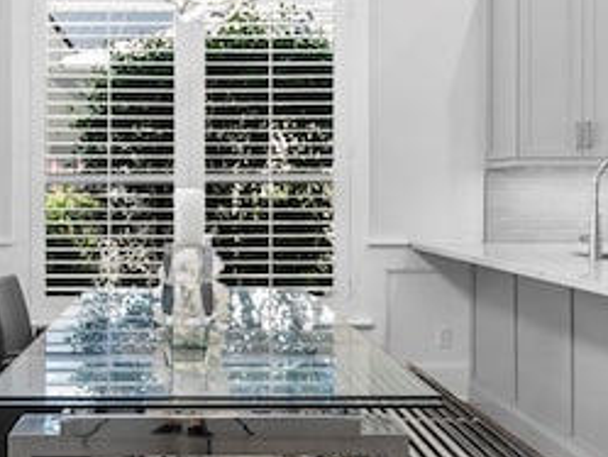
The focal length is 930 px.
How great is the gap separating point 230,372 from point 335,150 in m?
3.01

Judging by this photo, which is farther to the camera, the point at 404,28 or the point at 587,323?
the point at 404,28

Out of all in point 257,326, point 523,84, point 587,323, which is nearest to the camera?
point 257,326

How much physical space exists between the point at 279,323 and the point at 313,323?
0.10 metres

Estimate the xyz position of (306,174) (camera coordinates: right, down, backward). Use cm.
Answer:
(0, -29, -500)

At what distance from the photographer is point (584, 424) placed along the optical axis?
375cm

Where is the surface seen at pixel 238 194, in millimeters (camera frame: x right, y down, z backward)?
(-360, -185, -4963)

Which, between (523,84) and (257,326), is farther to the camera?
(523,84)

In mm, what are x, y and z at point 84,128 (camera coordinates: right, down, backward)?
(-1177, -535, -4865)

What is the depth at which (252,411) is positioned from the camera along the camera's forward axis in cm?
193

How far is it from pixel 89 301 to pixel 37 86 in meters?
1.94

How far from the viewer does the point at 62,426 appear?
76.9 inches

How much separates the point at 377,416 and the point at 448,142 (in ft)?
10.3

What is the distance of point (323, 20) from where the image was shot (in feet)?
16.3

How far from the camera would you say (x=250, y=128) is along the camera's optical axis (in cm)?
495

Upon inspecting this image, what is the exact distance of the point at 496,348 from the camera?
15.6ft

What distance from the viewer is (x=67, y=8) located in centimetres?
479

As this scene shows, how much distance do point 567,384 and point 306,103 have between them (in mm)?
1958

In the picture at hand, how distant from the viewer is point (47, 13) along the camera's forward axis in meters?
4.79

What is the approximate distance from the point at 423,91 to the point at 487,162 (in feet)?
1.66

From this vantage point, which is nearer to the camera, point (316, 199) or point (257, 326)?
point (257, 326)

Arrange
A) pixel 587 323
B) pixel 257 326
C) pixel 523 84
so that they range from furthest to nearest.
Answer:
pixel 523 84, pixel 587 323, pixel 257 326

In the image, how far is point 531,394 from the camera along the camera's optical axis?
4.32 meters
